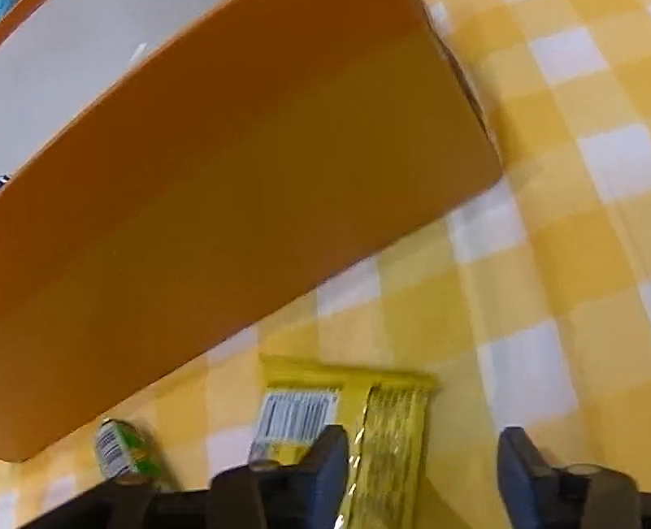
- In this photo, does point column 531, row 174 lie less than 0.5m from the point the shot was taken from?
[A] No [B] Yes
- [B] Yes
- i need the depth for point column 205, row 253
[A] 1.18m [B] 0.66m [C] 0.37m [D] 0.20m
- [D] 0.20m
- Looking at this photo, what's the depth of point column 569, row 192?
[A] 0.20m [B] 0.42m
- [A] 0.20m
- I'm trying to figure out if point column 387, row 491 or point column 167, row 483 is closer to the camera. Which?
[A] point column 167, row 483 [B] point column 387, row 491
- [B] point column 387, row 491
